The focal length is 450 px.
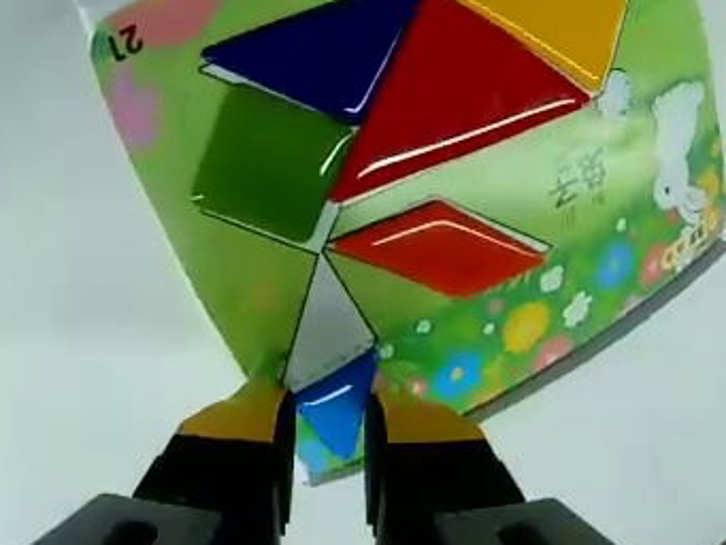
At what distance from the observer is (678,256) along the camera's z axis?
160 mm

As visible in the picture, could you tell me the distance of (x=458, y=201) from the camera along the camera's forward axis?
12.5cm

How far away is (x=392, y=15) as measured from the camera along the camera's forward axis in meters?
0.10

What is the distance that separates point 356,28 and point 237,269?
0.07 m

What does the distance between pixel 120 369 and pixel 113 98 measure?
0.10 m

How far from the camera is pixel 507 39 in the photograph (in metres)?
0.11

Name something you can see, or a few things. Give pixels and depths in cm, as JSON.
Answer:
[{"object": "green square", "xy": [275, 160], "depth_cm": 10.8}, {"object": "big red triangle", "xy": [458, 96], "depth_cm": 11.3}, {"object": "red parallelogram", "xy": [437, 237], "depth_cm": 12.7}, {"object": "orange triangle", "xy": [554, 1], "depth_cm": 10.7}, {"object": "small blue triangle", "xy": [333, 416], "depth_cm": 13.1}, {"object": "dark blue triangle", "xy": [320, 50], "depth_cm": 10.0}]

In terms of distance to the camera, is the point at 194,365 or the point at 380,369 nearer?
the point at 380,369

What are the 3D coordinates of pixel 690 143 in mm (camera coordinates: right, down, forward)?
(135, -44, 142)

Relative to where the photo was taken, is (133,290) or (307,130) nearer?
(307,130)

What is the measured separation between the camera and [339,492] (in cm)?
19.7

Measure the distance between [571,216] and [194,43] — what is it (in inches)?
4.88

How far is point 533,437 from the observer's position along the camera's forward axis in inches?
8.29

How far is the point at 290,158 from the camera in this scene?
4.28 inches

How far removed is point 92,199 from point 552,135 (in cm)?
14.8

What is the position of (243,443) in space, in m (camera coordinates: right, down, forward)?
(-0.024, 0.037, 0.087)

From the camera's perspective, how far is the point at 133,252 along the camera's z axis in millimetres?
136

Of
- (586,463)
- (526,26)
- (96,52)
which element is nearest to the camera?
(96,52)
